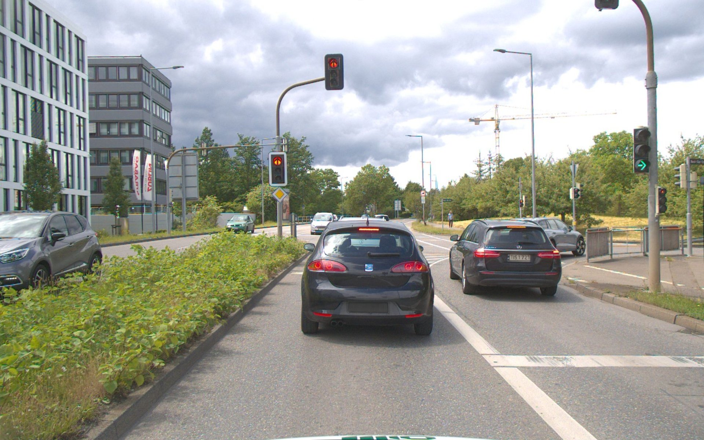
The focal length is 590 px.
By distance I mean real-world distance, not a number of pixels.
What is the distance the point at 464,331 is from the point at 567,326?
1592 mm

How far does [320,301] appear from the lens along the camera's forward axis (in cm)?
716

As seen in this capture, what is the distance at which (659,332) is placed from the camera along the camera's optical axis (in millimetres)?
8229

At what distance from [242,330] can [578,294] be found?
286 inches

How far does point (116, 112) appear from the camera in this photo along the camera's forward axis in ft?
244

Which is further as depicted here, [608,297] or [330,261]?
[608,297]

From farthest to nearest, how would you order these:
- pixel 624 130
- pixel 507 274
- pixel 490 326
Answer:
pixel 624 130 → pixel 507 274 → pixel 490 326

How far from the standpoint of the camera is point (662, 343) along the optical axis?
7446mm

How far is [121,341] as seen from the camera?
5.71 m

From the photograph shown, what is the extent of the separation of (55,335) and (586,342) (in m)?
5.97

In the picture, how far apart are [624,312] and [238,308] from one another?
6.27 meters

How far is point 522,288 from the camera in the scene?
1123 centimetres

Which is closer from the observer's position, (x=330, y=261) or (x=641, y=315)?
(x=330, y=261)

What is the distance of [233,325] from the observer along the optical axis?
801cm

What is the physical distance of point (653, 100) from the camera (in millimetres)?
11263

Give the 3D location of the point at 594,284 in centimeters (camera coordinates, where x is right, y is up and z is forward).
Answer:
(494, -136, 1234)

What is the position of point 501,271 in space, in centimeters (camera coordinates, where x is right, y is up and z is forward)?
(264, -96, 1086)

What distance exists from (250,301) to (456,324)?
3295 mm

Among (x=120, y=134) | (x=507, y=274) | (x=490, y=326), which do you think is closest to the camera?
(x=490, y=326)

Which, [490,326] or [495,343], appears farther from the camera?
[490,326]

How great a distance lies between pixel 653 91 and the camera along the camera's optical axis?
443 inches

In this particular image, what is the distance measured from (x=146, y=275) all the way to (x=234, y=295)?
1358 millimetres

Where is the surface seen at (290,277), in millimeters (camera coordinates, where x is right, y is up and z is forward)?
(-1639, -1431, 14543)
